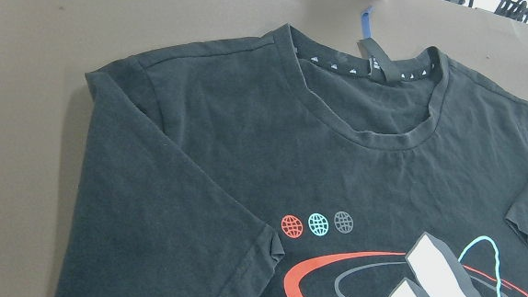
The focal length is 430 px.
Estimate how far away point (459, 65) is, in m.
0.48
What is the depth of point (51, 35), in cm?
30.0
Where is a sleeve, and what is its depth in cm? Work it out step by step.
Position in the image: (168, 266)
Edges: (74, 217), (281, 249)
Size in pixels = √((281 − 74)² + (249 − 217)²) = 209 px
Actual size ≈ 13.4 cm
Depth = focal length × actual size / size in pixels = 430 × 13.4 / 209 = 27.6 cm
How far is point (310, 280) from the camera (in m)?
0.31
